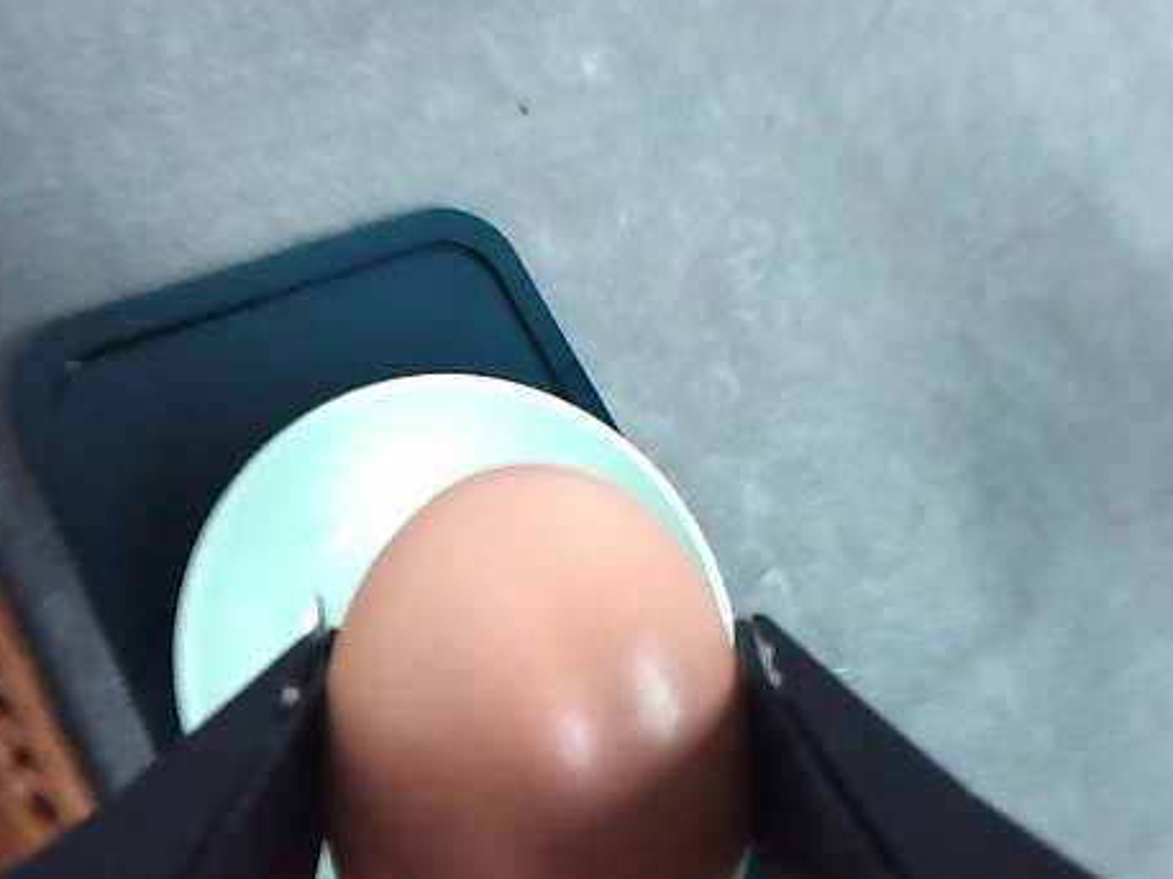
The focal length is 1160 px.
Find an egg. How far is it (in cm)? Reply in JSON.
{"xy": [541, 803], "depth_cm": 9.5}
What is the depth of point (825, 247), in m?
0.46
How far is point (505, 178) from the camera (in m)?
0.42
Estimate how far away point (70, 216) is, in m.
0.36
